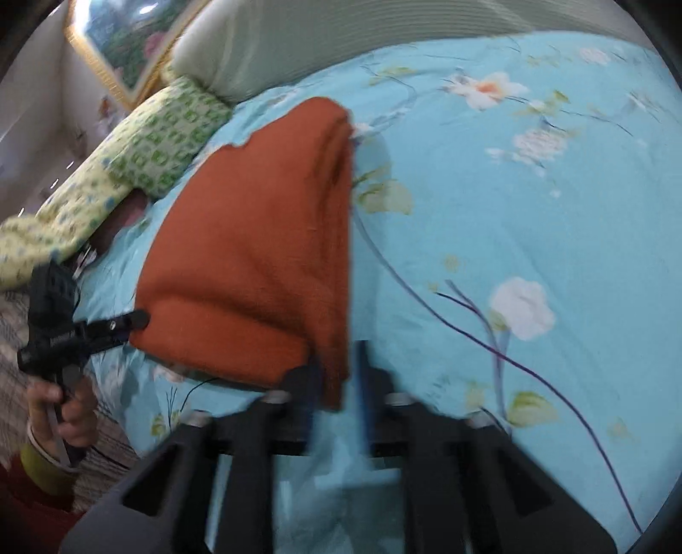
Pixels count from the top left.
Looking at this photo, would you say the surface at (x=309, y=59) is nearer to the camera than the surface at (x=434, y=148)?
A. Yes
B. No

B

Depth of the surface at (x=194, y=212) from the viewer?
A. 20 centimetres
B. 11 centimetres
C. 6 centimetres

A

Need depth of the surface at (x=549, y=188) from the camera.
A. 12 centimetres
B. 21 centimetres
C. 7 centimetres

A

